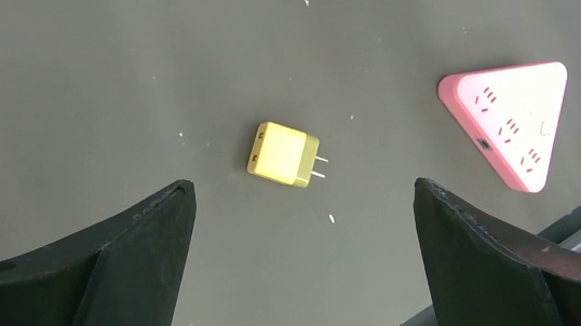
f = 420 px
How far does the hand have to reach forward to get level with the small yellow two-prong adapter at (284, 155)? 11.0cm
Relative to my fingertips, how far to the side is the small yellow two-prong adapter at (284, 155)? Left 1.4cm
